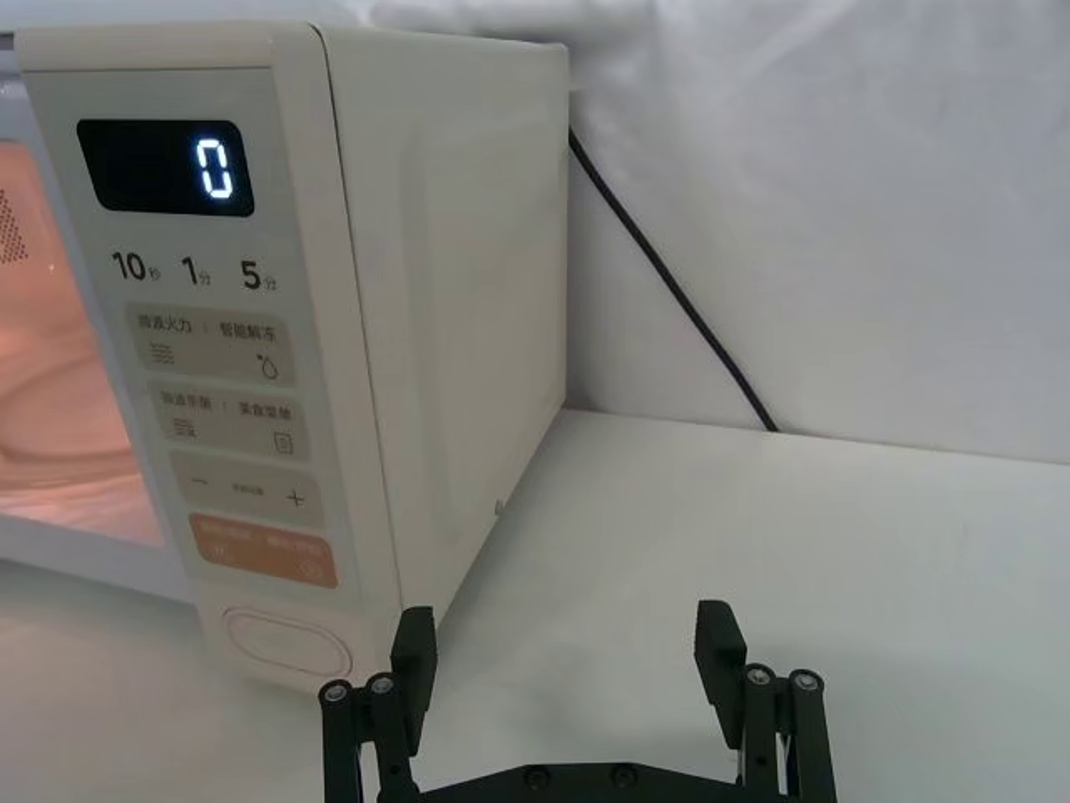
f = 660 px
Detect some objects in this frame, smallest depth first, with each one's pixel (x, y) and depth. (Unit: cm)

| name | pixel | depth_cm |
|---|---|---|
| white microwave oven | [283, 305] | 18.5 |
| black power cord | [577, 149] | 43.2 |

